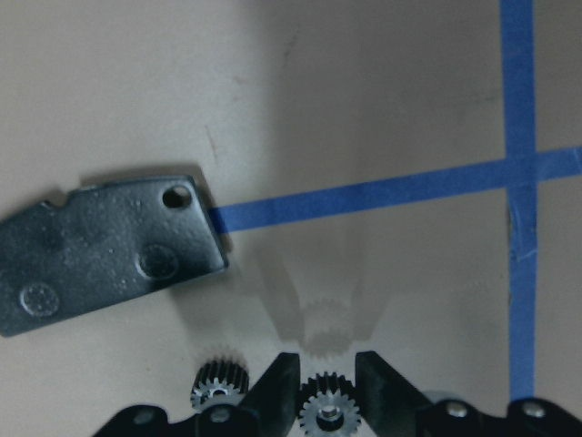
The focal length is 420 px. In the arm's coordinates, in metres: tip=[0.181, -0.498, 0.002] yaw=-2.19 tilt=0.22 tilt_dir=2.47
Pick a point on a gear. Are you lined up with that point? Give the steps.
Gear: pixel (221, 381)
Going straight down, the gripper lands at: (326, 371)
Offset right in the image ≈ -0.041 m
Offset up in the image ≈ -0.006 m
Image right, in the arm's axes = (cos(yaw), sin(yaw)) = (cos(-2.19), sin(-2.19)) = (-0.580, -0.814)
Image up, in the arm's axes = (-sin(yaw), cos(yaw)) = (0.814, -0.580)
Move = offset right × image right + offset up × image up = -0.041 × (-0.580, -0.814) + (-0.006) × (0.814, -0.580) = (0.019, 0.037) m
Goal = tip + move = (0.181, -0.498) + (0.019, 0.037) = (0.200, -0.461) m
Length of the move = √(0.019² + 0.037²) = 0.042 m
Lined up (within 0.02 m)? 0.042 ≥ 0.02, so no
